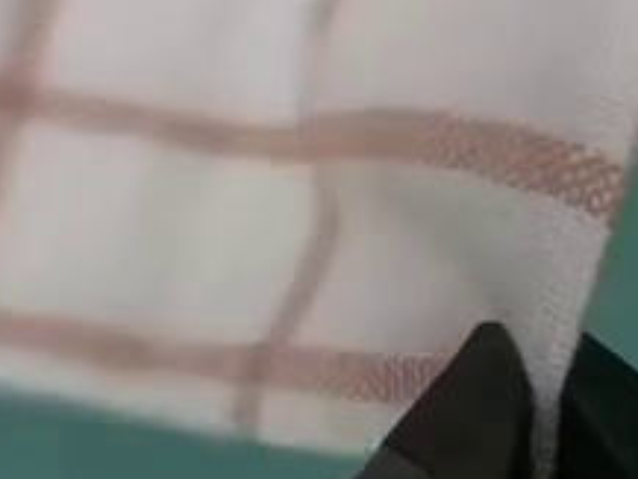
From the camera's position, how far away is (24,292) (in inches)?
5.74

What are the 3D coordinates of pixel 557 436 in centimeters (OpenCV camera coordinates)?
(2.2, 1.8, 8.6)

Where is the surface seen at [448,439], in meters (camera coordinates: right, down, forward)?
(0.010, 0.016, 0.076)

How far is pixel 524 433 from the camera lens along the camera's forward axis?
0.079 meters

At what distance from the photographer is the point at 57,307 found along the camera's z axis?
0.146m

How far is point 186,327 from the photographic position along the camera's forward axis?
0.144m

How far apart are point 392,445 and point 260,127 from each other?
74 millimetres

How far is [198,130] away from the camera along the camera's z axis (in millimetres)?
142

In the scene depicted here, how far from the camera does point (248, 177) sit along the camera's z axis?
0.462 feet

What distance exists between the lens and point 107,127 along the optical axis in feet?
0.472

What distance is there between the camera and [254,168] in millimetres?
141

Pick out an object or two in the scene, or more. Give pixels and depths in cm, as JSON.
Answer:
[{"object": "towel", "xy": [83, 54], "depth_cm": 14.3}]
